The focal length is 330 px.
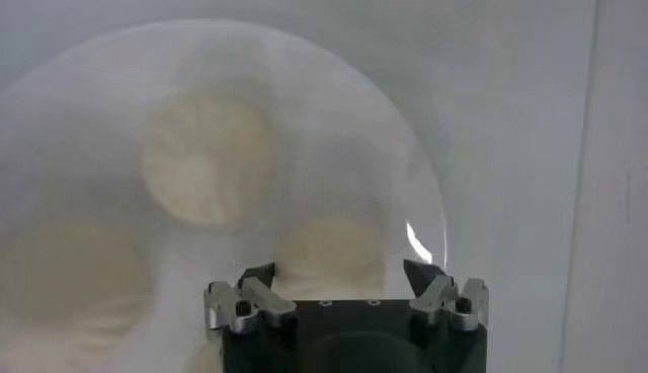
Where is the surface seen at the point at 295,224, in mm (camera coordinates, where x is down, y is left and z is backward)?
(23, 23, -239)

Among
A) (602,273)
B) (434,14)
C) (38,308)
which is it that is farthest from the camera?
(602,273)

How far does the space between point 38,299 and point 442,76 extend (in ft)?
1.054

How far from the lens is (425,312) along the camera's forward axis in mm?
150

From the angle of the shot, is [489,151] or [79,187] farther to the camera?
[489,151]

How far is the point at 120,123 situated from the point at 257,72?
88 mm

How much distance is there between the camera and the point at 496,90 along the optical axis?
30.4 centimetres

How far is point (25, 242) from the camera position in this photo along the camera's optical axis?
0.183m

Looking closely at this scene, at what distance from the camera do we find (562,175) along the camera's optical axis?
1.099ft

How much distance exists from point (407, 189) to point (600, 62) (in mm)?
273

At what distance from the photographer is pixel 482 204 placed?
0.301 m

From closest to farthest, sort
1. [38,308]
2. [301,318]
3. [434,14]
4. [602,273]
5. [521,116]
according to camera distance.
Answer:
1. [301,318]
2. [38,308]
3. [434,14]
4. [521,116]
5. [602,273]

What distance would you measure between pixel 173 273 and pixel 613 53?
462 millimetres

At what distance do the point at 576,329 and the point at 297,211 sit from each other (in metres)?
0.328

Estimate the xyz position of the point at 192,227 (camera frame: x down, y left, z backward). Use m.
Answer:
(0.022, 0.086, -0.215)

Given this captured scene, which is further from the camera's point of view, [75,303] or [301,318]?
[75,303]

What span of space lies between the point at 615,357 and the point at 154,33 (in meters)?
0.524

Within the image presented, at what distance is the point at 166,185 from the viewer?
0.208m

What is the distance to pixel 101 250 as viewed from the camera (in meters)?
0.197

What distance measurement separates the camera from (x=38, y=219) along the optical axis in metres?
0.185

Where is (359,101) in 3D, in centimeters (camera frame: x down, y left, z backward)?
(-6.5, -2.4, -23.8)

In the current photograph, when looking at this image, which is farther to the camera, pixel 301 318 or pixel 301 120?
pixel 301 120

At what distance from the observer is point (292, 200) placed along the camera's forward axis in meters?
0.237
